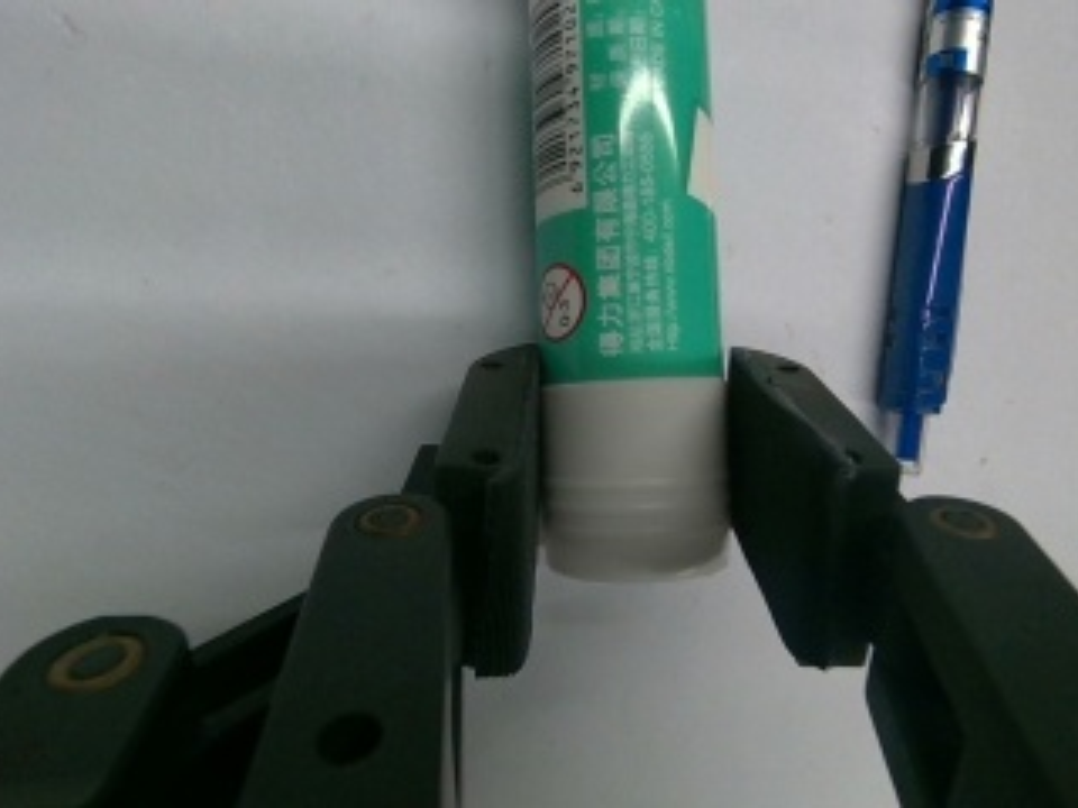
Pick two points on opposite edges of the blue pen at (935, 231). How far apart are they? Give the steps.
Real span ≈ 1.2 cm
Edges: (898, 227), (965, 235)
Span in pixels = sqrt((965 - 898)^2 + (235 - 227)^2) = 67 px
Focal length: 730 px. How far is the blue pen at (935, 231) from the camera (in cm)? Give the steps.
Depth = focal length * real span / span in pixels = 730 * 1.2 / 67 = 13.1 cm
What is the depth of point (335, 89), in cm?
10.0
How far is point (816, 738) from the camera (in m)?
0.134
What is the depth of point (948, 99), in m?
0.138
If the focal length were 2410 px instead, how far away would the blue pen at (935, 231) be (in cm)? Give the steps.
Depth = focal length * real span / span in pixels = 2410 * 1.2 / 67 = 43.2 cm
